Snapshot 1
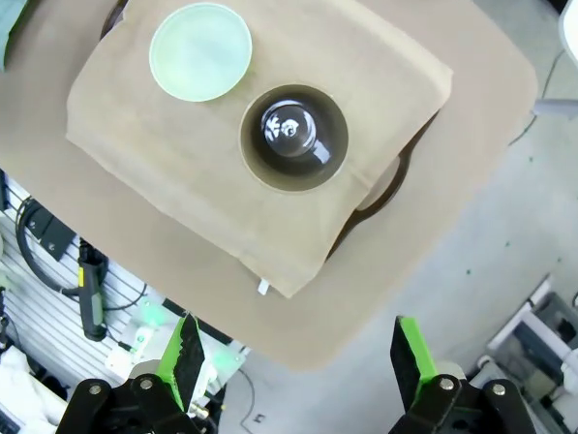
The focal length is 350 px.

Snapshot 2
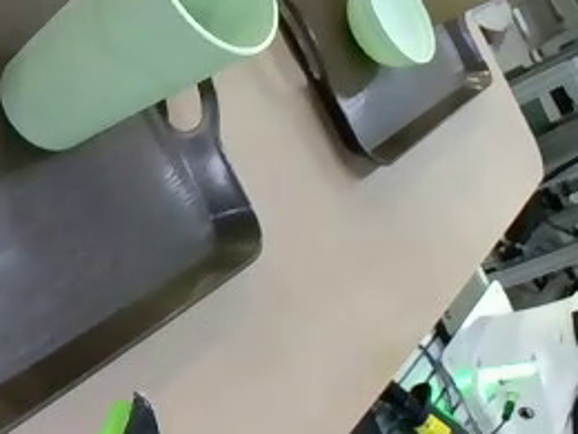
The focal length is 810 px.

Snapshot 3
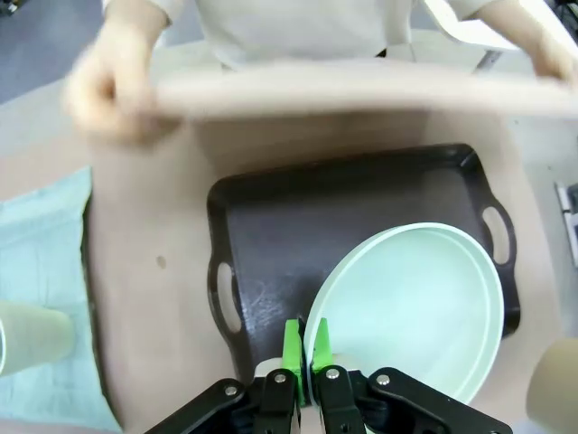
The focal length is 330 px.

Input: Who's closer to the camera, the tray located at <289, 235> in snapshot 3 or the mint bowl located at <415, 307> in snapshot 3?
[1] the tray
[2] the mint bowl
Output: 2
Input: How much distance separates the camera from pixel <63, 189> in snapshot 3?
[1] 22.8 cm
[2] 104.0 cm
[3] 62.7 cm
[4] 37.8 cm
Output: 4
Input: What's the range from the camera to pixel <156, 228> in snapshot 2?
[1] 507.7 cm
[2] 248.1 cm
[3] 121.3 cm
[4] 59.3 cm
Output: 4
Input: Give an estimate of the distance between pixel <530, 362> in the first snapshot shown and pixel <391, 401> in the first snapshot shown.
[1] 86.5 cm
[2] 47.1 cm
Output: 1
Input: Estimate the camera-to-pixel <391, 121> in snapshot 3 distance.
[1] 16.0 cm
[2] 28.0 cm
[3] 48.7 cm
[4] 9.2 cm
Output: 3
